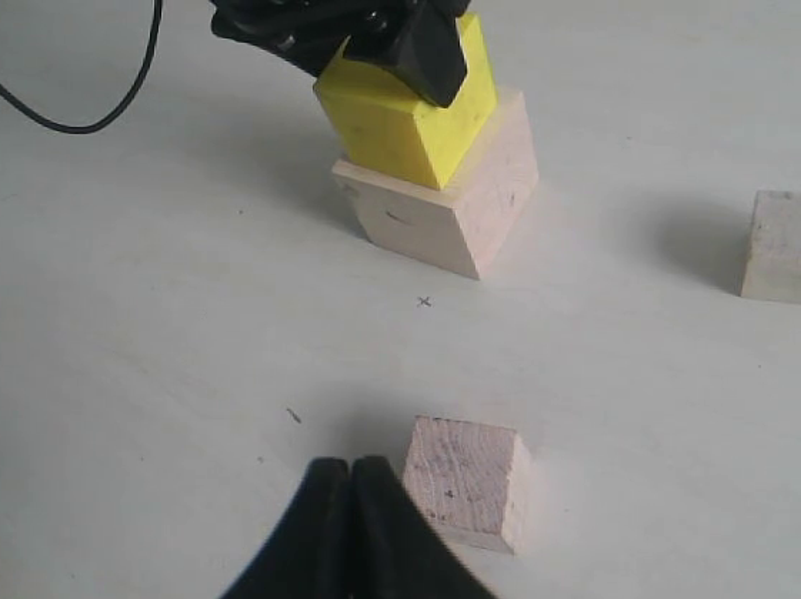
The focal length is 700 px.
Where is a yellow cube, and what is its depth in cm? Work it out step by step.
Location: (409, 139)
Opposite edges: (338, 133), (494, 90)
Size in pixels = sqrt((494 - 338)^2 + (133 - 90)^2) = 162 px
Real size: about 8.2 cm
Distance = focal length * real size / size in pixels = 700 * 8.2 / 162 = 35.4 cm
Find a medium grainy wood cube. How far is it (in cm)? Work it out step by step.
Location: (469, 469)
Opposite edges: (405, 473), (526, 493)
Size in pixels = sqrt((526 - 405)^2 + (493 - 473)^2) = 123 px
Real size: about 5.9 cm
Distance = focal length * real size / size in pixels = 700 * 5.9 / 123 = 33.6 cm
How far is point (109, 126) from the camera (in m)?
0.64
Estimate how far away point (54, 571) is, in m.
0.44
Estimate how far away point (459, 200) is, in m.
0.36
